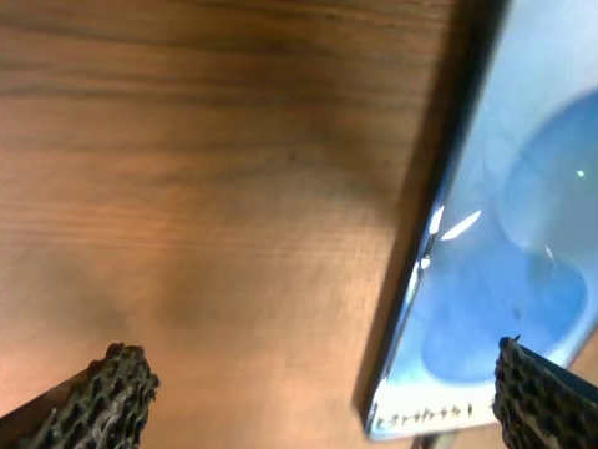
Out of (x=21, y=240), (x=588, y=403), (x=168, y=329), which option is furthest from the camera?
(x=168, y=329)

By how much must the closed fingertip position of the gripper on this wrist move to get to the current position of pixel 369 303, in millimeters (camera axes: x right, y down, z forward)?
(15, -12, 19)

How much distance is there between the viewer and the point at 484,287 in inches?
4.49

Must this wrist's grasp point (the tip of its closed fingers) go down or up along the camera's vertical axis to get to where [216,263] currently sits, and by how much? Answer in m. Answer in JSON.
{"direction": "up", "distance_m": 0.025}

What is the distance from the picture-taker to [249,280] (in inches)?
3.99

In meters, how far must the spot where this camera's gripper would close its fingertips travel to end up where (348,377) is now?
0.041

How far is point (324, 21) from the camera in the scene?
0.239 feet

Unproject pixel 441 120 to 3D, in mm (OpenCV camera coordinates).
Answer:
(32, -23, 88)

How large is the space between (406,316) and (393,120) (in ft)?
0.193

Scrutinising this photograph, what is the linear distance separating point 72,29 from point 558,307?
0.148m

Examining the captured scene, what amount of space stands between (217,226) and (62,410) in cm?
4.3

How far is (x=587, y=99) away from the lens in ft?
0.284

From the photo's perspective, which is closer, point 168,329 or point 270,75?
point 270,75

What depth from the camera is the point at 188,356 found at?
0.112 metres

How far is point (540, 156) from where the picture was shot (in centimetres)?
9.3

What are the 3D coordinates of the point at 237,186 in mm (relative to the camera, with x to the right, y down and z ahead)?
(-13, -8, 87)

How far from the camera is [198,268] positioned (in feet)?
0.317

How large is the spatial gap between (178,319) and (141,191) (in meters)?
0.037

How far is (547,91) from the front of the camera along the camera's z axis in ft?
0.273

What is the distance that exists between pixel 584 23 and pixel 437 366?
102 mm

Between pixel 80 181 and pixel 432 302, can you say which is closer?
pixel 80 181

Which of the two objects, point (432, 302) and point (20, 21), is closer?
point (20, 21)

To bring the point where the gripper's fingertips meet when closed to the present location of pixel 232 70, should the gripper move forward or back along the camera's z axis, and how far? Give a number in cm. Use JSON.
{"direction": "back", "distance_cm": 2.0}

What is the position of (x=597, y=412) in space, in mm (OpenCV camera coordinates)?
(49, 31, 62)

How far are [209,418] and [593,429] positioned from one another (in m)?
0.105

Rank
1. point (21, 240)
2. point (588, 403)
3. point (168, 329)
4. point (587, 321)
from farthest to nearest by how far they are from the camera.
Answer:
point (587, 321) > point (168, 329) > point (21, 240) > point (588, 403)

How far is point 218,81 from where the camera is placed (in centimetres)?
7.5
